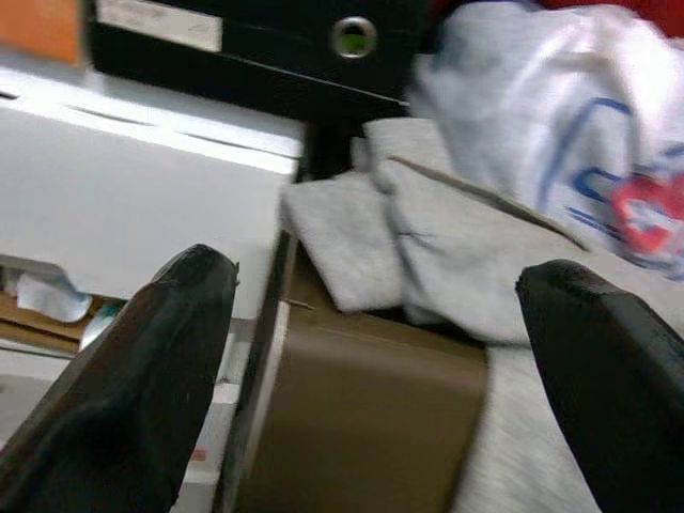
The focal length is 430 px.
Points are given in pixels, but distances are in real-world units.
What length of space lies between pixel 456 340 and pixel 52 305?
357mm

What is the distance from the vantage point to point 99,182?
303 millimetres

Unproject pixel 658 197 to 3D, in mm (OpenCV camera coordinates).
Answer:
(217, -39, 293)

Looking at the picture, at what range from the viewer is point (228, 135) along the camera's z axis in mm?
311

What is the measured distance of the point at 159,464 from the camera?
0.213 feet

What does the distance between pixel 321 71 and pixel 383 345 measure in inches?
7.10

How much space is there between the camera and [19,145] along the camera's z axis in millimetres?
286

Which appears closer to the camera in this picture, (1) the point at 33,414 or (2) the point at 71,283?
(1) the point at 33,414

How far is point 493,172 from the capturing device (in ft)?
0.968

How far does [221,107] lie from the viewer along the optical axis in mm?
302

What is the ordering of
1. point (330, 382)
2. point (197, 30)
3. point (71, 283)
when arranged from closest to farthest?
1. point (330, 382)
2. point (197, 30)
3. point (71, 283)

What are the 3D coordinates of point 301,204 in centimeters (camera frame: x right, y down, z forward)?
(-2.2, -2.6, 22.9)

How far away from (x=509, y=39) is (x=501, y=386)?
0.850ft

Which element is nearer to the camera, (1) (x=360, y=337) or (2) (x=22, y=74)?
(1) (x=360, y=337)

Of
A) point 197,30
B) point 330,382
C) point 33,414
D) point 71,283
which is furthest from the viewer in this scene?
point 71,283

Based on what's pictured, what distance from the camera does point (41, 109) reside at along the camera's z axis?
278mm

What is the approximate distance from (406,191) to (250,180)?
0.134 metres

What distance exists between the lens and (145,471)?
0.062m

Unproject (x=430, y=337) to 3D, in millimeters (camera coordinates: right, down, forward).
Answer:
(46, 44, 226)

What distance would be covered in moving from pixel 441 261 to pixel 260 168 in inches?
6.10

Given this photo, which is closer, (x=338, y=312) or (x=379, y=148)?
(x=338, y=312)

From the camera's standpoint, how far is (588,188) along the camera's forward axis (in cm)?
30.2

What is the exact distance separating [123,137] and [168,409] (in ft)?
0.883
